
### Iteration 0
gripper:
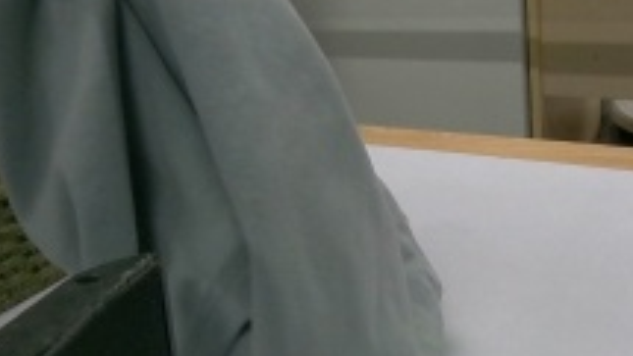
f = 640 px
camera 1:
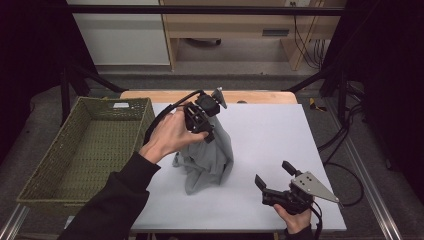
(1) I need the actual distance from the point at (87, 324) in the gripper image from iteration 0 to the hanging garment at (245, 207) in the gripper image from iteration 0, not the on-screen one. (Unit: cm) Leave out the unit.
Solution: 13.8

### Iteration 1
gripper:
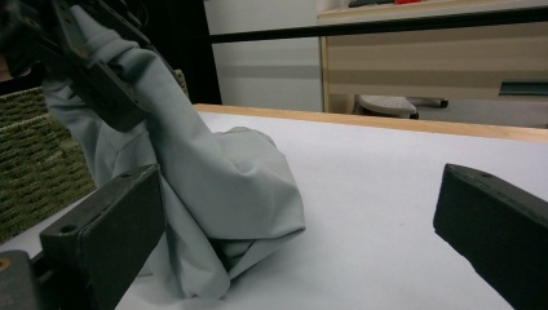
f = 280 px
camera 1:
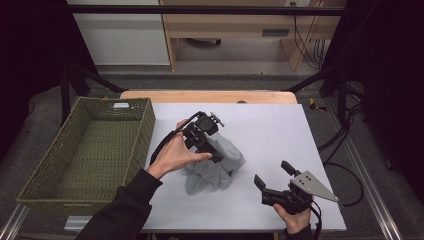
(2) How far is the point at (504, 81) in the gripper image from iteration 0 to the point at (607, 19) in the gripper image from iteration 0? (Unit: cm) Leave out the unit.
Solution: 29.1
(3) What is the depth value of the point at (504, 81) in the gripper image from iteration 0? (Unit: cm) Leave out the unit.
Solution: 160.9
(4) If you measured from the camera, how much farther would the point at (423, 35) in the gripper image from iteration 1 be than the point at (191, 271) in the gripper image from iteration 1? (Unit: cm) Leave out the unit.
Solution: 103.2
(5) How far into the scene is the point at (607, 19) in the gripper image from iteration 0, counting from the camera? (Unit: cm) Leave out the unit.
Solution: 142.5
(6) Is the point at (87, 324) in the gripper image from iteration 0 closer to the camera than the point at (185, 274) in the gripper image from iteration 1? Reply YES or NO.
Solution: YES
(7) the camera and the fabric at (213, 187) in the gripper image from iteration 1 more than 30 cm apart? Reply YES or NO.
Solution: NO
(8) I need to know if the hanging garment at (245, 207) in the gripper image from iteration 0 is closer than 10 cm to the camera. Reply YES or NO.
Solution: NO
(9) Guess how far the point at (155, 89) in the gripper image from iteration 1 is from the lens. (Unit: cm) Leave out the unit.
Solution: 18.9
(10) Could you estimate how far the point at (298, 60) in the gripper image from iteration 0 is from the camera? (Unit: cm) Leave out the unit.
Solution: 23.3
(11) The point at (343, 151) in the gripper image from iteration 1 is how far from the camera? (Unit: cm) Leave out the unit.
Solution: 41.0
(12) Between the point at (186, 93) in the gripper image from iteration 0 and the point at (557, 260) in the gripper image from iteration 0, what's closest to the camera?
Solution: point at (186, 93) in the gripper image from iteration 0
